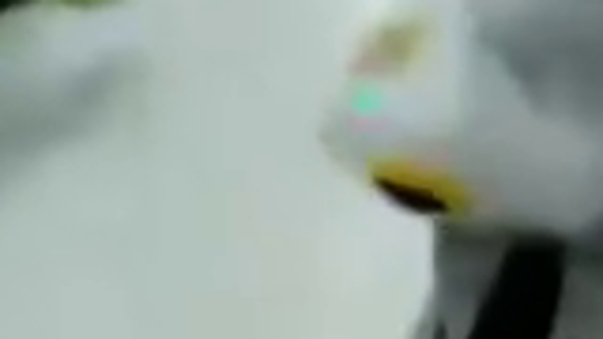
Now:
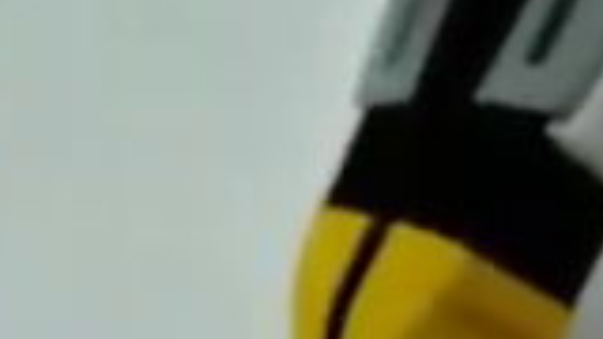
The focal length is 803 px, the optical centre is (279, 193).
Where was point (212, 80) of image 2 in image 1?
[250, 322]
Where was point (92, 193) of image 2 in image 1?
out of view
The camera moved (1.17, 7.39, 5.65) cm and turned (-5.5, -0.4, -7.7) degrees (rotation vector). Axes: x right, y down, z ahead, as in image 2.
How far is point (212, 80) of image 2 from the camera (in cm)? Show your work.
In image 1: (250, 322)
Lens distortion: small
Without the rotation = (250, 322) rotated by (5.5, 0.4, 7.7) degrees = (244, 239)
Disparity in y = 239 − 80 = 159 px
Pixels from centre = 239 − 193 = 46 px
Depth = (focal length × move down − pixels from centre × move ahead) / disparity = (803 × 7.39 − 46 × 5.65) / 159 = (5934.17 − 259.9) / 159 = 5674.27 / 159 = 35.7 cm
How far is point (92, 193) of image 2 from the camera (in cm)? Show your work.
In image 1: out of view, so can't triangulate
Estimated depth ≈ 27.7 cm
